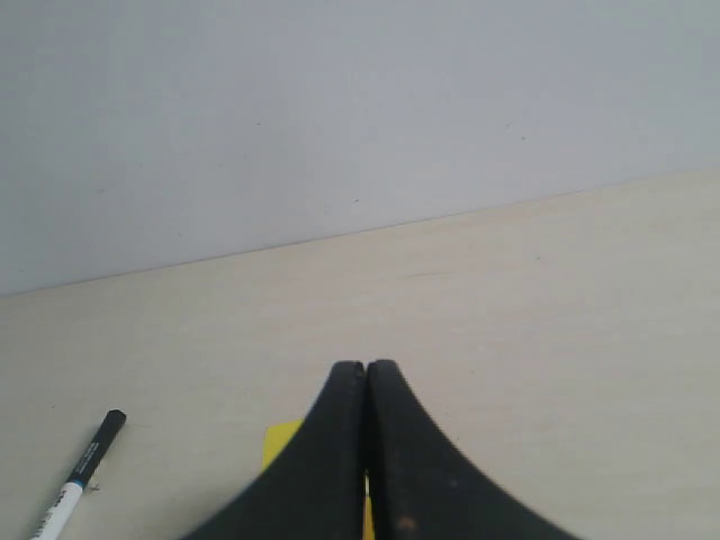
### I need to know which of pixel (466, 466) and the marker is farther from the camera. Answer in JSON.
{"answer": "marker"}

